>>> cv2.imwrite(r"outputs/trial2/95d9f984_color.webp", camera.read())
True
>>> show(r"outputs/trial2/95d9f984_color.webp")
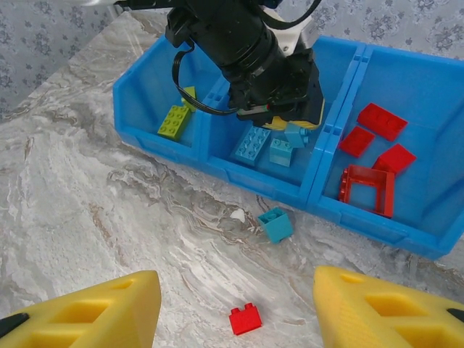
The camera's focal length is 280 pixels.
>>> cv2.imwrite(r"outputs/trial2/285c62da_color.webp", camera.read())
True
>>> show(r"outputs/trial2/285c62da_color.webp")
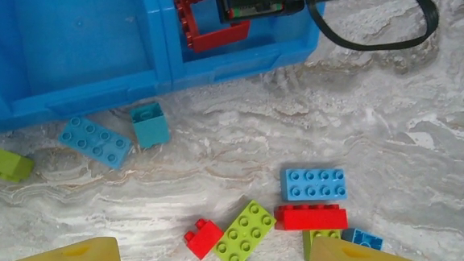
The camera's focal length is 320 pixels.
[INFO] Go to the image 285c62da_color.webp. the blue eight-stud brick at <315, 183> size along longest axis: 7 centimetres
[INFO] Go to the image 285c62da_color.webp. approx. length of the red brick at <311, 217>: 7 centimetres
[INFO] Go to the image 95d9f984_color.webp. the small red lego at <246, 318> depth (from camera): 30 centimetres
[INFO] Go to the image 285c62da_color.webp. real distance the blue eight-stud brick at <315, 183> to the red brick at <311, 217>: 4 centimetres
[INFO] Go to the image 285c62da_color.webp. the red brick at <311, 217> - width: 2 centimetres
